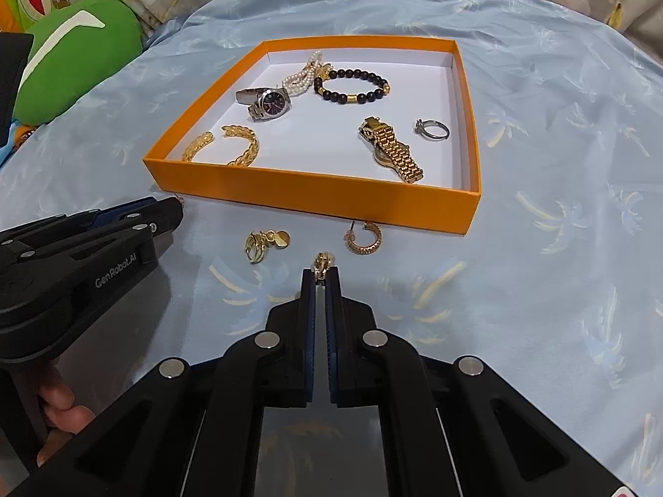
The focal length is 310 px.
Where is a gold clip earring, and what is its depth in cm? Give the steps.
Pixel: (265, 243)
Edge pixels: (245, 252), (286, 231)
Apparent size = √((286 - 245)² + (252 - 231)²) = 46 px
Actual size ≈ 2.5 cm
Distance from the camera = focal length · actual size / apparent size = 310 · 2.5 / 46 = 16.8 cm
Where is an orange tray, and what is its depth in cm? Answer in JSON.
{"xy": [309, 203], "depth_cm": 16.4}
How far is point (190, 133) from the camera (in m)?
0.227
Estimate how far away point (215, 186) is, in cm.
18.0
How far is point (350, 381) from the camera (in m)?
0.065
